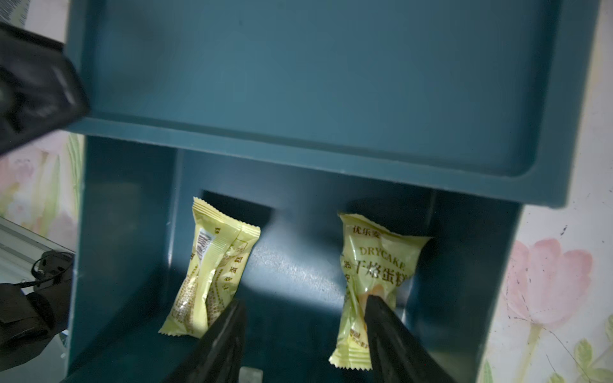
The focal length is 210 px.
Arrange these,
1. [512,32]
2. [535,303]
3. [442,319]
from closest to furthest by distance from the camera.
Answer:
[512,32] → [442,319] → [535,303]

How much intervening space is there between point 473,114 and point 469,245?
0.054m

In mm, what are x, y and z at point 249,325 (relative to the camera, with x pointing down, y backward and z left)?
(92, -154, 38)

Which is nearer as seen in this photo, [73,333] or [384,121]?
[384,121]

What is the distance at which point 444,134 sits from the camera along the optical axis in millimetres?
70

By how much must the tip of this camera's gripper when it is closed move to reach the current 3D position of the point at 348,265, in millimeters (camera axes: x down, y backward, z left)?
(-10, -24, -24)

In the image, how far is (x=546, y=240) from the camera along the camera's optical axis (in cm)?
25.9

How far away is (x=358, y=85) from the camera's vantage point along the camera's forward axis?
0.074m

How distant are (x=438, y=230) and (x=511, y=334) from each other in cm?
27.4

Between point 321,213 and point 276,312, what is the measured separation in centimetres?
7.5

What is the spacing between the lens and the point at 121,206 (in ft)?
0.393

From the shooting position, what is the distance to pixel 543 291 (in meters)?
0.260

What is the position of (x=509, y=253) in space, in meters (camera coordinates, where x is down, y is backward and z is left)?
(0.021, -0.074, -0.071)

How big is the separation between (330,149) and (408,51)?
0.040 metres

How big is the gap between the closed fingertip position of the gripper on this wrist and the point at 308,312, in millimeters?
62

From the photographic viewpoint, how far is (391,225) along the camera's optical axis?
13.4 centimetres

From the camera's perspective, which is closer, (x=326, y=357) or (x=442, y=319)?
(x=442, y=319)

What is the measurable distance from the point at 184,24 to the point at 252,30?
0.028 metres

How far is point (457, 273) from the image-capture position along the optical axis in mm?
97

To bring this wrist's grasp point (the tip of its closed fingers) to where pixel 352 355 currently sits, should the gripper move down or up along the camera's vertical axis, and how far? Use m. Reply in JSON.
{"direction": "down", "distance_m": 0.032}

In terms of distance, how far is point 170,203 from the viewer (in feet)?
0.504

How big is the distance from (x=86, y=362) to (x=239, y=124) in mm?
150

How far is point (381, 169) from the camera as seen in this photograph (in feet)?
0.229

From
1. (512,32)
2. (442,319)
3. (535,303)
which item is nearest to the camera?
(512,32)

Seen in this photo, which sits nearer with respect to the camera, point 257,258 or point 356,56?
point 356,56

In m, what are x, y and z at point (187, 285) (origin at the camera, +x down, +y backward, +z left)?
(0.060, -0.141, 0.076)

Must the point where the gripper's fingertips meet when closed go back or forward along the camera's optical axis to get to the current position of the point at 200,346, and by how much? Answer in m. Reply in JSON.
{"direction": "back", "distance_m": 0.029}
